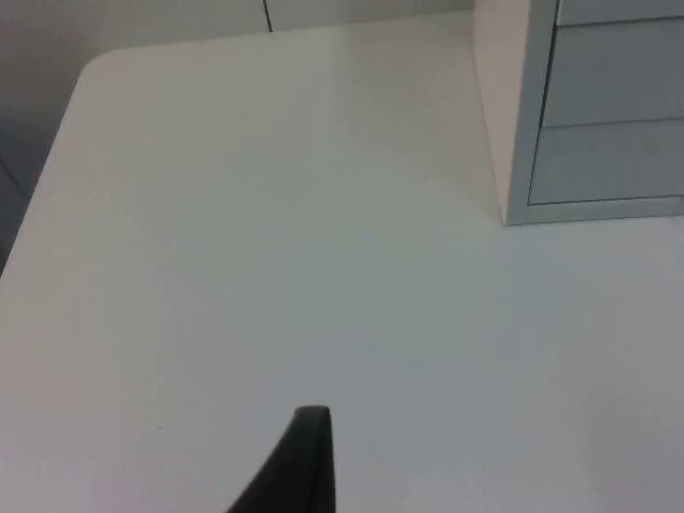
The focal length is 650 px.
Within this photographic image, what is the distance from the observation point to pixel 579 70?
16.24 inches

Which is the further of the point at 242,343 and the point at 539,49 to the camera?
the point at 242,343

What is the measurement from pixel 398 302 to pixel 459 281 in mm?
49

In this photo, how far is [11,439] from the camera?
43.9 centimetres

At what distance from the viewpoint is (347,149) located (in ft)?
1.967

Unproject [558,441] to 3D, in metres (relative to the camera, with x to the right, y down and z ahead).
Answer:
(0.129, 0.106, 0.403)

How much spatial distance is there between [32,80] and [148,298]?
412mm

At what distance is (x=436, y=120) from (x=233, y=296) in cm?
26.0

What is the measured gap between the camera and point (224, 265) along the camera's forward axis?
522mm

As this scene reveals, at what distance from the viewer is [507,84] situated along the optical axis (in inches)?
18.71

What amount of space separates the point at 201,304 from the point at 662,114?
0.349 m

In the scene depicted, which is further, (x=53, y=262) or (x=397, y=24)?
(x=397, y=24)

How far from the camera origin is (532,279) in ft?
1.588

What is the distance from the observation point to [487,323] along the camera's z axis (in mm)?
464

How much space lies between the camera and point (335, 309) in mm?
484

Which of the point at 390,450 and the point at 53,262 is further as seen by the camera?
the point at 53,262

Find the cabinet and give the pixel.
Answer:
[583, 118]

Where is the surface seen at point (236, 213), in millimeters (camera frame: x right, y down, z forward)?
(-93, -47, 560)
